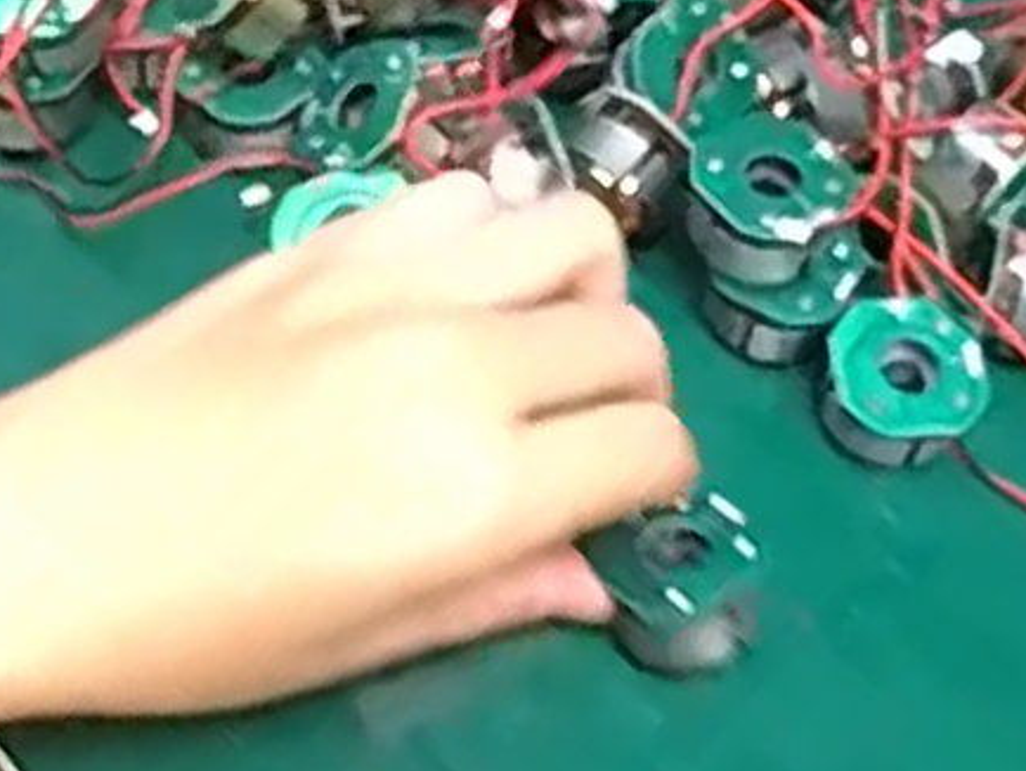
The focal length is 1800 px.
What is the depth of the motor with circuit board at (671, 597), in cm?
33.3
